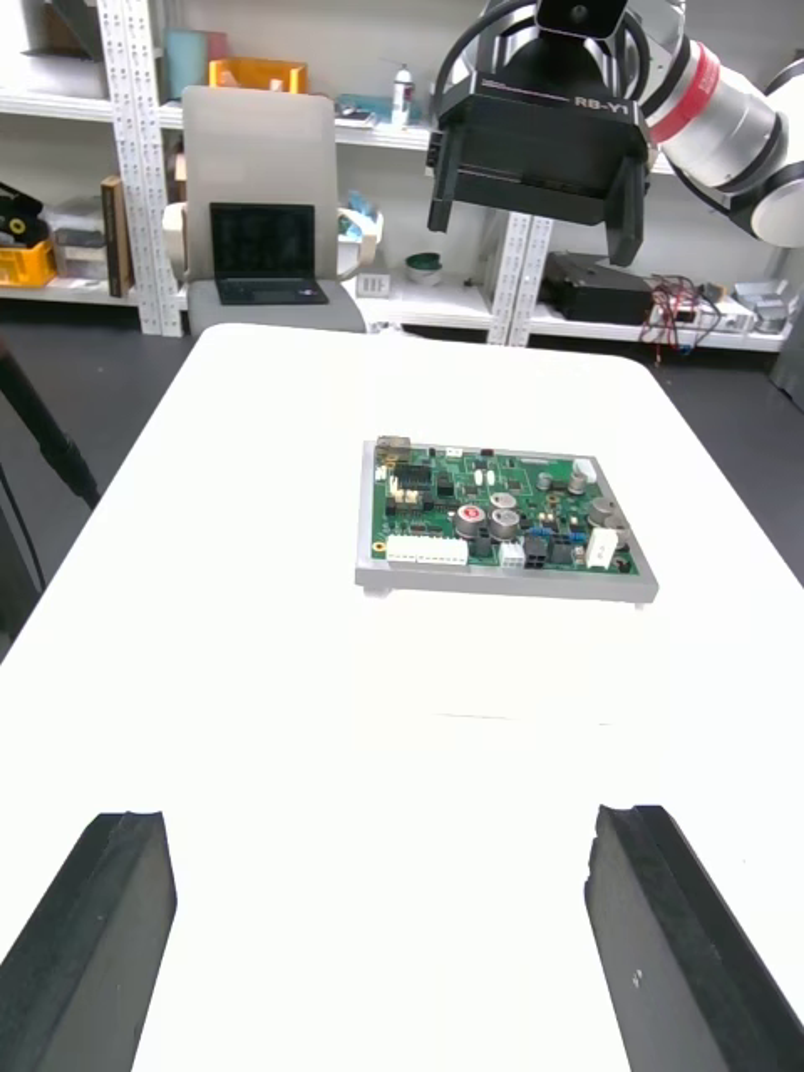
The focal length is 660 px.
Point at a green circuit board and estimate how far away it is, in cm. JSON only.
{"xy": [434, 493], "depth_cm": 48.9}
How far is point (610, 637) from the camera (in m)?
0.46
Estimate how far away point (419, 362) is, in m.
1.06
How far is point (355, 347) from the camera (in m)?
1.08
